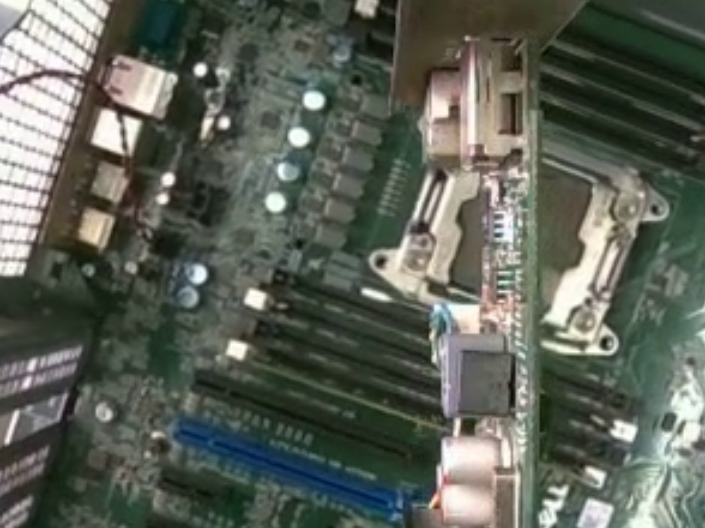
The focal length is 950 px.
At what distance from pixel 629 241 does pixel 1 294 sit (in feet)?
0.75

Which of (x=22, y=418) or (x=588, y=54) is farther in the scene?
(x=588, y=54)

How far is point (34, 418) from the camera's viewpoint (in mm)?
339

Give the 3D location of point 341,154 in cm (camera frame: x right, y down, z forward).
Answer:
(-0.4, -4.1, 37.0)

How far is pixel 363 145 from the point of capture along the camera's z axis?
369mm

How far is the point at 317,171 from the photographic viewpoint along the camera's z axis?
370 millimetres

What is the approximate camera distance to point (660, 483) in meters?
0.36

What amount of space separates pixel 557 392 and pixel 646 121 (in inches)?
4.33

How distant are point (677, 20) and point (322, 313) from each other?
17.3 cm

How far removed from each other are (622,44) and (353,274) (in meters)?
0.14

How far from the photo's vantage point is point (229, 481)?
0.37 m

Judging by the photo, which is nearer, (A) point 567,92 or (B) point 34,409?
(B) point 34,409

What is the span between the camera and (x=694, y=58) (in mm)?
363

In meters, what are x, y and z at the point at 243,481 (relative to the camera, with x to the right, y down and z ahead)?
(-0.043, 0.086, 0.371)

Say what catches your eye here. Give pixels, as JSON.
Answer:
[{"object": "gpu", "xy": [516, 358]}]

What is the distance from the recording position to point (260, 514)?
1.216ft

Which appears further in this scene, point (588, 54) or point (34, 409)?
point (588, 54)

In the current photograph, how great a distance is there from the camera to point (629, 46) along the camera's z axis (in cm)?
36.5
